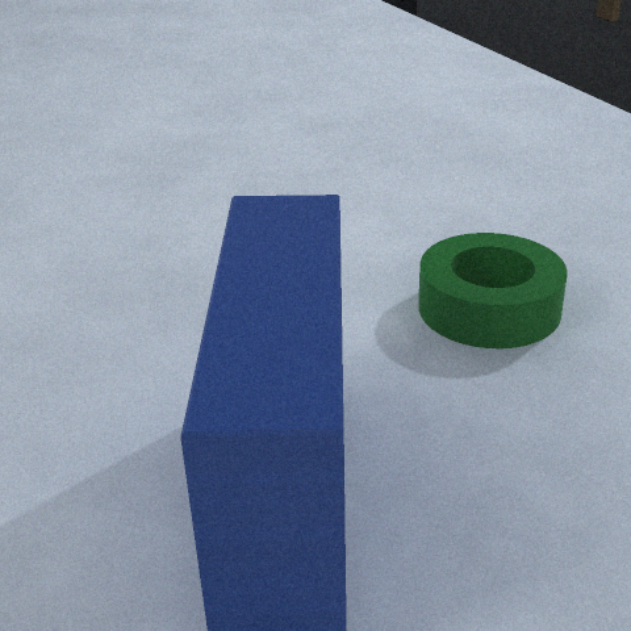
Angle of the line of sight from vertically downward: 57°
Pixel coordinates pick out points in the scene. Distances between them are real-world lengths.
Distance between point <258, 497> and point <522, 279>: 198 millimetres
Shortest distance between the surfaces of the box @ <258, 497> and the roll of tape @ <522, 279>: 49 millimetres
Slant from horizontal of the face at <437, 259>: 0°
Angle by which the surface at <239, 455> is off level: 90°
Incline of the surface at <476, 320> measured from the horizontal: 90°
